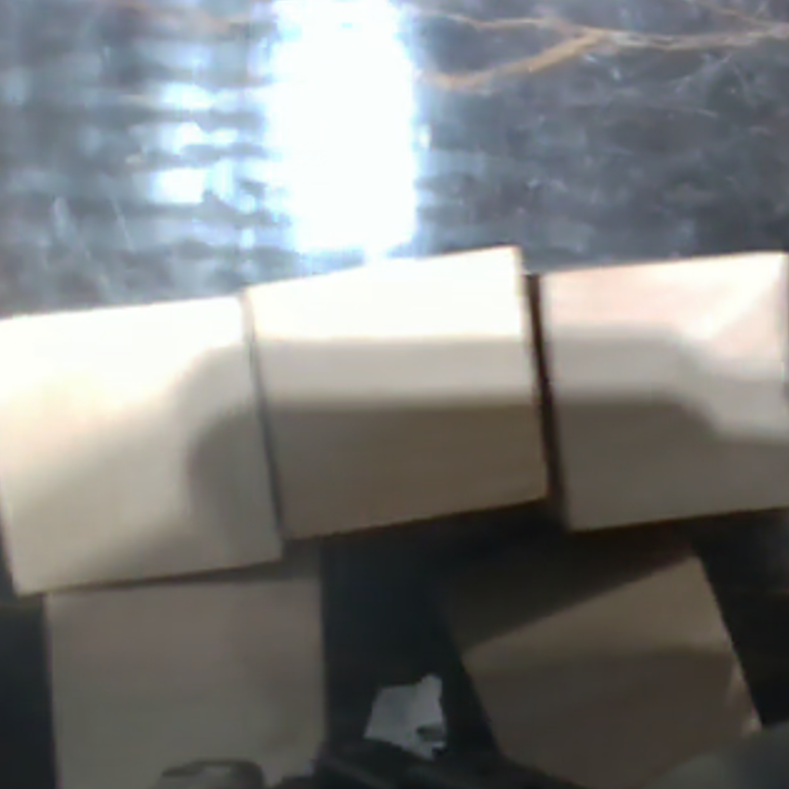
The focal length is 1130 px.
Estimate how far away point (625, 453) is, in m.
0.213
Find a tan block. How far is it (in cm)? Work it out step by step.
Position in the image: (670, 333)
Endpoints: (664, 262), (689, 515)
Size in pixels = sqrt((689 - 664)^2 + (515 - 262)^2) = 254 px
Real size: about 4.8 cm
Depth = focal length * real size / size in pixels = 1130 * 4.8 / 254 = 21.4 cm
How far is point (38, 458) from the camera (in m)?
0.202
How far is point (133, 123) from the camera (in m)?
0.242
